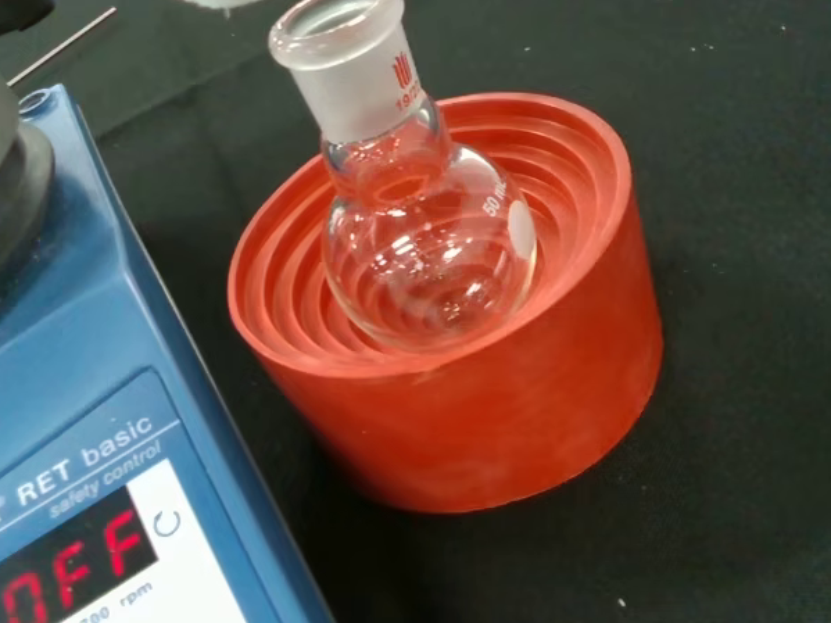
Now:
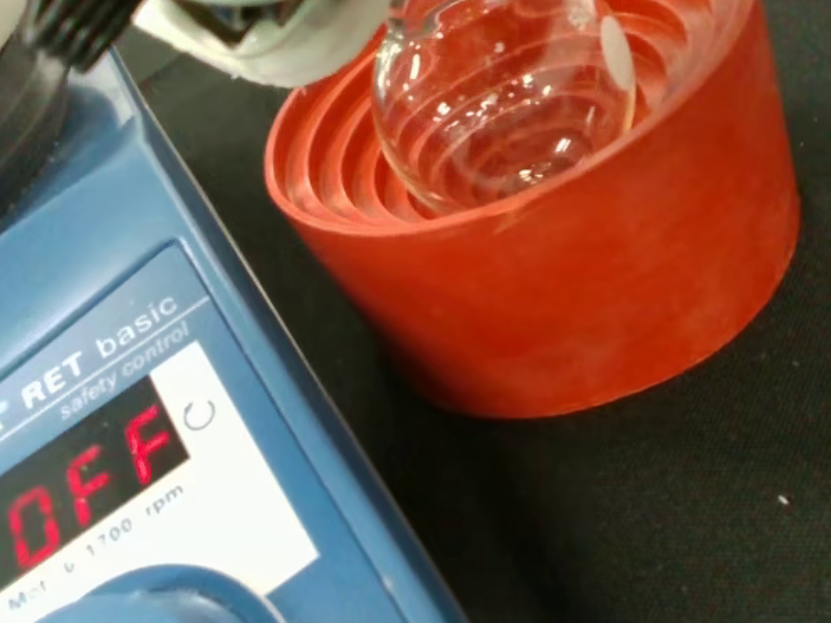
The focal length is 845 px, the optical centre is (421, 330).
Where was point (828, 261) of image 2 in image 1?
[679, 401]
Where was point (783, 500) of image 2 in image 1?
[621, 602]
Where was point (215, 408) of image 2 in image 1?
[180, 519]
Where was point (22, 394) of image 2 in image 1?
[18, 492]
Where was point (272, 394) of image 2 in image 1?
[228, 511]
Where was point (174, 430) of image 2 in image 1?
[145, 535]
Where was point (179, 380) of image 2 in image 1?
[151, 492]
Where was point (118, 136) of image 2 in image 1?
[100, 249]
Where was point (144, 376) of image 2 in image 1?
[122, 486]
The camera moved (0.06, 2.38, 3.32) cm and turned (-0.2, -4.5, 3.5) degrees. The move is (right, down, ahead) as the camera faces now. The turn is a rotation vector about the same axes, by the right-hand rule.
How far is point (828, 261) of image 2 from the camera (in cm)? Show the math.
Same point in image 1: (679, 401)
Lens distortion: small
With the camera's turn undone = (679, 401) rotated by (0.2, 4.5, -3.5) degrees = (757, 382)
Shift in y = 382 - 261 = 121 px
Pixels from centre = 382 - 330 = 52 px
Depth = (focal length * move down - pixels from centre * move ahead) / shift = (845 * 2.38 - 52 * 3.32) / 121 = (2011.1 - 172.64) / 121 = 1838.46 / 121 = 15.2 cm
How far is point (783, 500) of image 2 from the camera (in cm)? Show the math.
Same point in image 1: (621, 602)
Lens distortion: small
With the camera's turn undone = (621, 602) rotated by (0.2, 4.5, -3.5) degrees = (709, 590)
Shift in y = 590 - 500 = 90 px
Pixels from centre = 590 - 330 = 260 px
Depth = (focal length * move down - pixels from centre * move ahead) / shift = (845 * 2.38 - 260 * 3.32) / 90 = (2011.1 - 863.2) / 90 = 1147.9 / 90 = 12.8 cm
